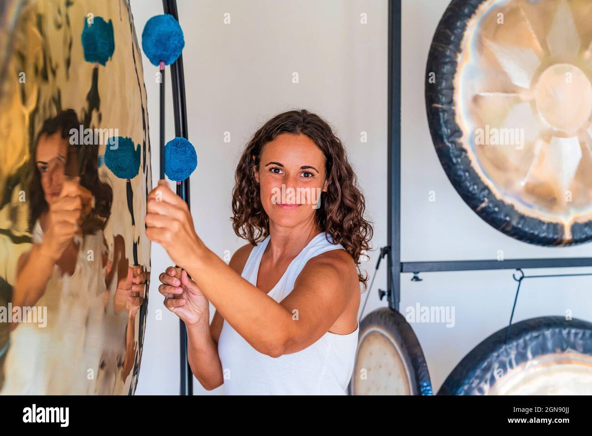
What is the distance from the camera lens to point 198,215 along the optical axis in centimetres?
185

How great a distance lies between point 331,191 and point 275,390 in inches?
17.9

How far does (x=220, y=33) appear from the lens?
1.82 m

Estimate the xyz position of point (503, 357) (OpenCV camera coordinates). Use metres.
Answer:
(0.52, 0.35, 1.30)

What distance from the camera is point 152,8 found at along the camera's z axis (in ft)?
4.85

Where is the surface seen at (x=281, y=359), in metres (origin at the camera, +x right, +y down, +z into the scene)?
(-0.03, 0.28, 1.04)

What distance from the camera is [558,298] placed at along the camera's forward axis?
84.9 inches

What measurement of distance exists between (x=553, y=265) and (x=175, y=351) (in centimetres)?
131

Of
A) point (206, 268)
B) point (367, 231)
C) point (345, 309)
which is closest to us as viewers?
point (206, 268)

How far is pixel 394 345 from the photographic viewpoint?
144 cm

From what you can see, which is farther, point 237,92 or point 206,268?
point 237,92

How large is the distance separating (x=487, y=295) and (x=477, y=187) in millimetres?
753

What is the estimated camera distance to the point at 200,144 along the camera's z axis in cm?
184

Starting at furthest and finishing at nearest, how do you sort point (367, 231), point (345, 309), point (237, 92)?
1. point (237, 92)
2. point (367, 231)
3. point (345, 309)

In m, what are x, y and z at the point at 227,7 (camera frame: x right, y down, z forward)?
(-0.24, -0.73, 1.81)

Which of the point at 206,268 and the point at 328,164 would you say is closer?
the point at 206,268

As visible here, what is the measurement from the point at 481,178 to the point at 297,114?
66 centimetres

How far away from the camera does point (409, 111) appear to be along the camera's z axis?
6.57 ft

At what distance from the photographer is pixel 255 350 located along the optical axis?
105 centimetres

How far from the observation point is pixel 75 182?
0.74 m

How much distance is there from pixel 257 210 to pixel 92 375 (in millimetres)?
671

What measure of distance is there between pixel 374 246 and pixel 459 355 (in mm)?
583
